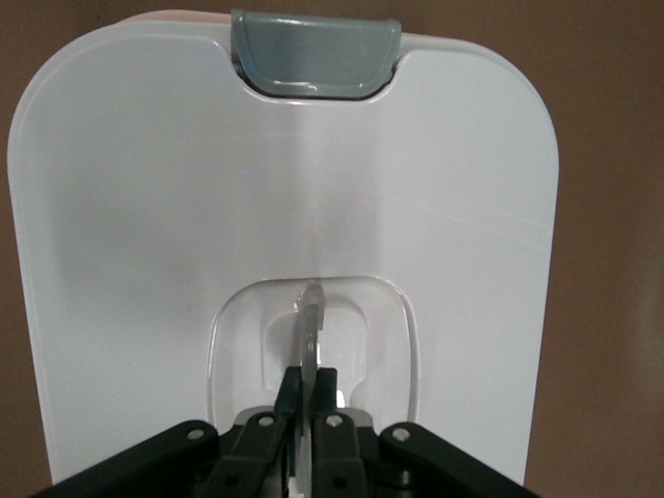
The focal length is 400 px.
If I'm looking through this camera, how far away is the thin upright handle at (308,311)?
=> Close to 173 millimetres.
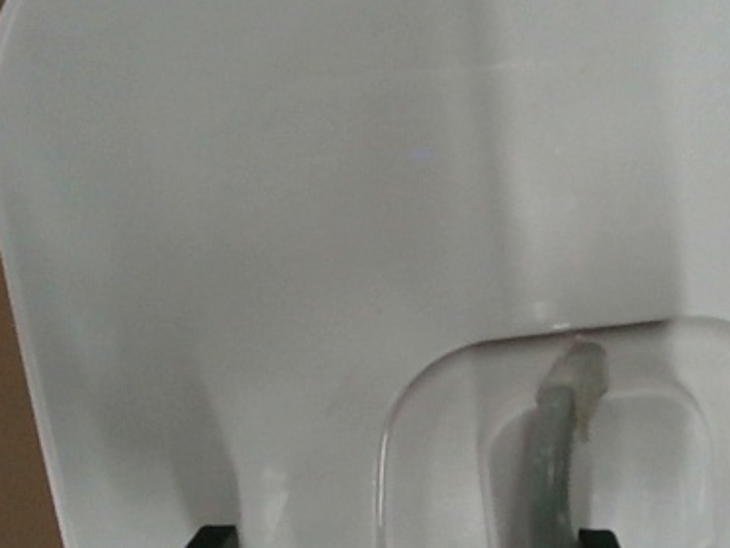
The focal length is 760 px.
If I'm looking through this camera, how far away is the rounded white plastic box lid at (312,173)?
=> Close to 165 millimetres.
